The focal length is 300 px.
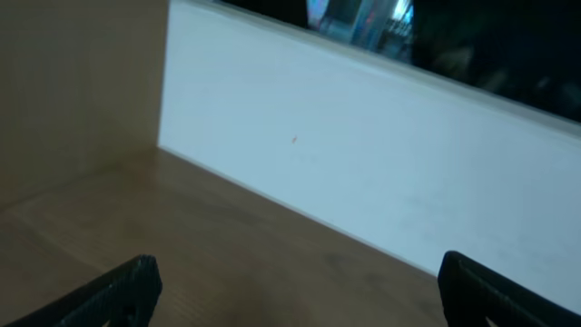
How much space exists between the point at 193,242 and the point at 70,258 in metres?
0.181

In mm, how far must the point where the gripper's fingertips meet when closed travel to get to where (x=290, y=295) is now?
436

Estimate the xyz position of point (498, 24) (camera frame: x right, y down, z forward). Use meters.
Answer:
(0.405, -0.276, 0.574)

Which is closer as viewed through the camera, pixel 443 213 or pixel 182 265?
pixel 182 265

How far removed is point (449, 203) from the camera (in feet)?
1.851

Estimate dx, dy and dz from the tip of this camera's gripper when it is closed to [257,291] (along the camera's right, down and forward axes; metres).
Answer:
(-0.058, 0.174, 0.385)

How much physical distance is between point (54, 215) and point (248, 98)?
1.347 ft

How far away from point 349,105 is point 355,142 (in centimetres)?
7.3

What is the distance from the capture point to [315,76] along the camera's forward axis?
0.570 m

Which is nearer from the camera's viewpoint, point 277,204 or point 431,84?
point 431,84

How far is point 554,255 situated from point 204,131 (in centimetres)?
75.2

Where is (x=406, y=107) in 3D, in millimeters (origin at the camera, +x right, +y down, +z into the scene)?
(205, -103, 534)

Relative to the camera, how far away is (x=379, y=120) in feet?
1.829

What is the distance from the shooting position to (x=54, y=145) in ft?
1.713

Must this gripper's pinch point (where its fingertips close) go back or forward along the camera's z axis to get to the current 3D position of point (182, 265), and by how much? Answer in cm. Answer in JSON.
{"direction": "forward", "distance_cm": 38.7}

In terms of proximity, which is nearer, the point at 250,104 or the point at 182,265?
the point at 182,265

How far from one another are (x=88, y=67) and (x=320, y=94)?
16.73 inches

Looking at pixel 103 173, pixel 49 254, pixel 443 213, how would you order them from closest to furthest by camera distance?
pixel 49 254, pixel 443 213, pixel 103 173

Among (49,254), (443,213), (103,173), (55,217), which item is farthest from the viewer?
(103,173)

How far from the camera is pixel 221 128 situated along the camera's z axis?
68.8cm

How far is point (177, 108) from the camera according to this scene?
71.3cm

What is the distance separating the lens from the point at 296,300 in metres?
0.485

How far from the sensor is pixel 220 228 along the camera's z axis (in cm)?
58.0

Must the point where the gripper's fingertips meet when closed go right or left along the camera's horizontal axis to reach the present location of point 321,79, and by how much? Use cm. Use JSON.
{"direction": "right", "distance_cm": 5.6}

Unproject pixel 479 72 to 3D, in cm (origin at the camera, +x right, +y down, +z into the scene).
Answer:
(38.9, -19.2, 61.0)

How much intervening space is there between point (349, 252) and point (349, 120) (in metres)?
0.277

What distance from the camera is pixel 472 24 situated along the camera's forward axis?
23.14 inches
